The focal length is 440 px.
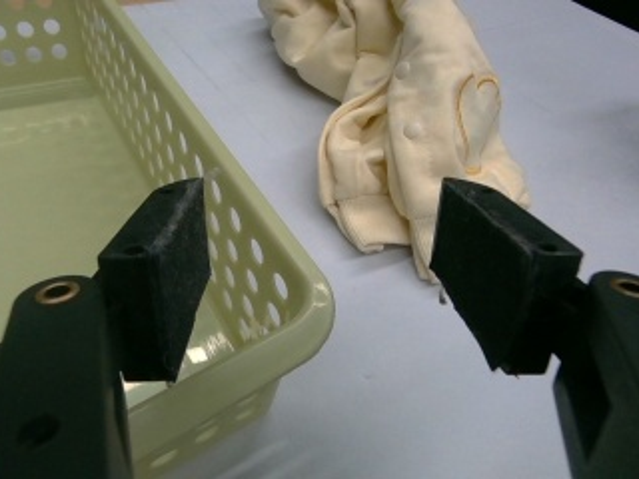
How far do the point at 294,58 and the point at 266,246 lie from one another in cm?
23.0

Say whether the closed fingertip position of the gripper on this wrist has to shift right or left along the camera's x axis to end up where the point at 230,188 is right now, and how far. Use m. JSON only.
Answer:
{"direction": "left", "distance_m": 0.030}

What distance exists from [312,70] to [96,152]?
0.528ft

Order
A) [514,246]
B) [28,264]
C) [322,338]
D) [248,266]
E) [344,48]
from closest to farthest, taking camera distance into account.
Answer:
[514,246], [322,338], [248,266], [28,264], [344,48]

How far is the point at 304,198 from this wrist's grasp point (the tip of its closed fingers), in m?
0.15

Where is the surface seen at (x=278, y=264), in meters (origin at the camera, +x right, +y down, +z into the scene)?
(-0.013, 0.008, 0.134)

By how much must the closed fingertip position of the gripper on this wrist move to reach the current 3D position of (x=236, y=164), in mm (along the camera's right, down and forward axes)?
(-28, -21, 40)

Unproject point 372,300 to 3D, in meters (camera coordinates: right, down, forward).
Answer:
(0.026, 0.031, 0.220)

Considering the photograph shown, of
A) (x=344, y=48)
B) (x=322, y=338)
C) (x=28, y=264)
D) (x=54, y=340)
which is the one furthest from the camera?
(x=344, y=48)

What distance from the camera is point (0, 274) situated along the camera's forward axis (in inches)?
7.81

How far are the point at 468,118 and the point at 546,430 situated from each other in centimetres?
16.0

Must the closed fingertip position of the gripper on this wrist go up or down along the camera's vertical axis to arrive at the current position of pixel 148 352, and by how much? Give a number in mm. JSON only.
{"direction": "down", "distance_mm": 25}

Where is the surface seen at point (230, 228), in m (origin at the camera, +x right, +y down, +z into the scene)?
(-0.033, -0.004, 0.157)

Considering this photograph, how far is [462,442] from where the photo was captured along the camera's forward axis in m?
0.18

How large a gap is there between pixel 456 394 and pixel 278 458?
0.274 feet

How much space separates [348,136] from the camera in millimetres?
259

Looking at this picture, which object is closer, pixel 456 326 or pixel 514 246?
pixel 514 246

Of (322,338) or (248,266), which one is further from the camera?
(248,266)

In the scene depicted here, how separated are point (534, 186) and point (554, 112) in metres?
0.11

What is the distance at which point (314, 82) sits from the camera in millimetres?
325

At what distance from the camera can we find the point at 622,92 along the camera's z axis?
0.42 m

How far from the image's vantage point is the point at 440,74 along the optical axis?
0.24m

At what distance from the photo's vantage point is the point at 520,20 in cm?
50.3

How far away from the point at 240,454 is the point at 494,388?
0.12m

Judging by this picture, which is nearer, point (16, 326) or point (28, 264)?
point (16, 326)

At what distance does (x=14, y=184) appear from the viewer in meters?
0.23

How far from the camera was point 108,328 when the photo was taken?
0.224ft
